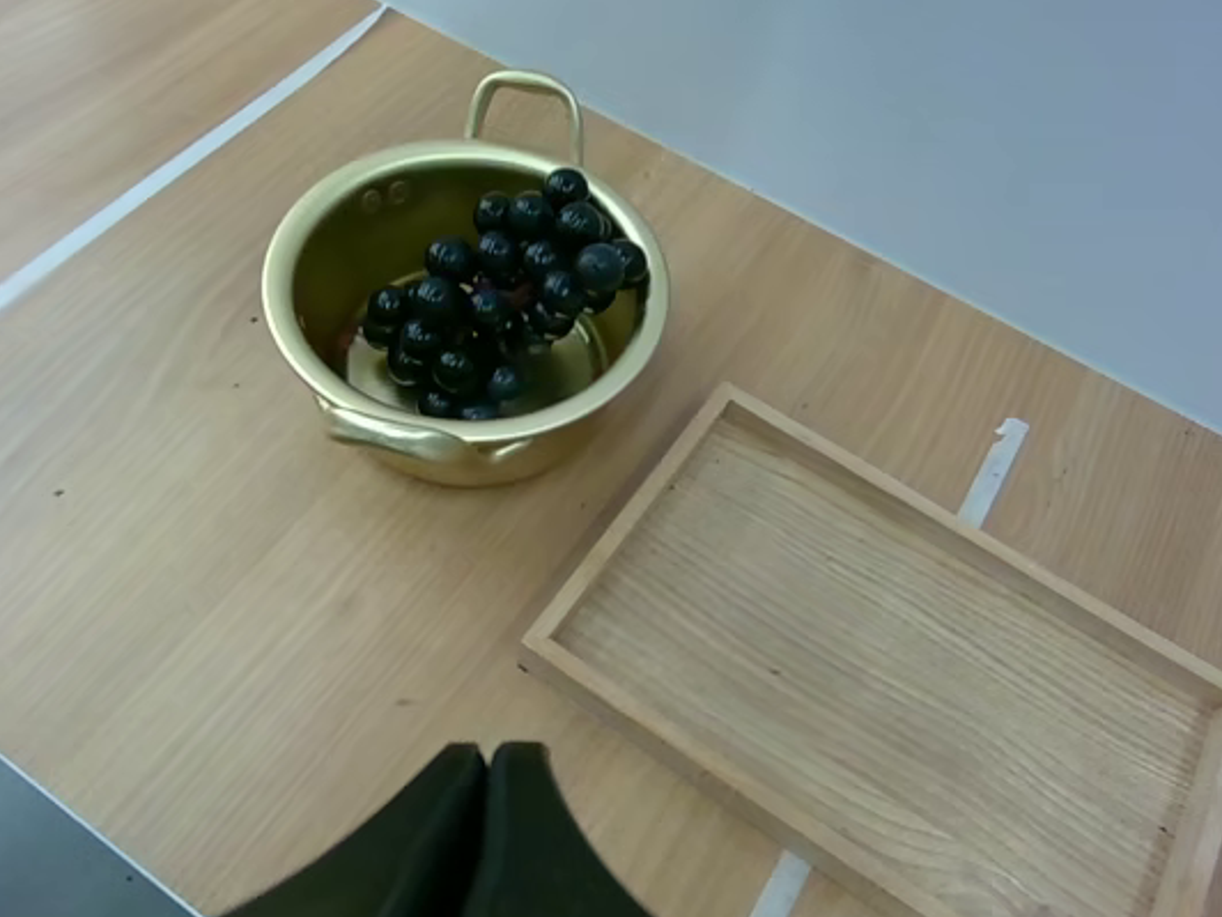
The bare tray seen at [890, 665] length, in mm? No need to be exact. Reply in plain English. Looks like 260 mm.
Could you tell me how far apart the bare tray seen at [890, 665] and the pot seen at [393, 424] really are, in mm? No need to be exact. Reply in plain English. About 223 mm apart.
So how far away from us is the pot seen at [393, 424] in this picture, in mm? No need to be exact. Reply in plain English. 301 mm from the camera.
